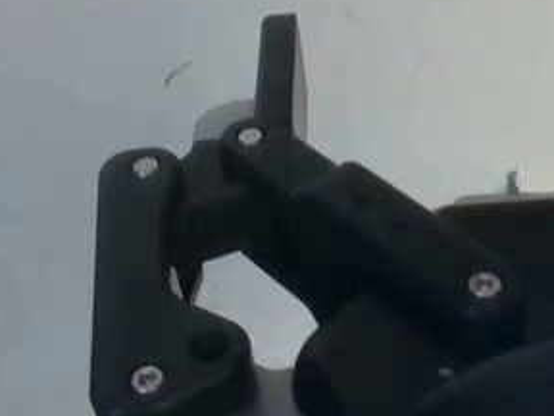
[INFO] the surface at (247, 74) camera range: 19.2 inches
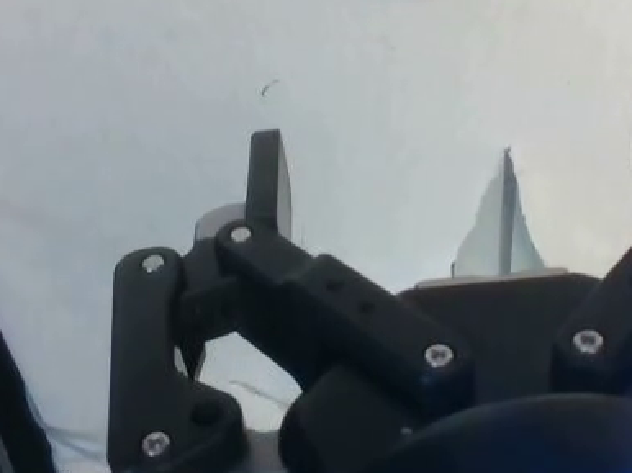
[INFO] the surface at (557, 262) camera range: 27.1 inches
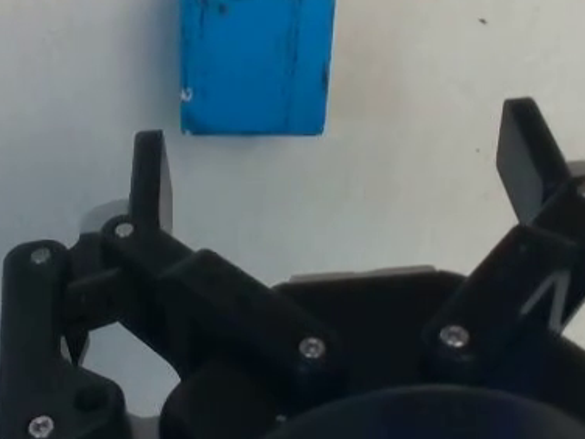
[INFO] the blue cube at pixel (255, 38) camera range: 12.0 inches
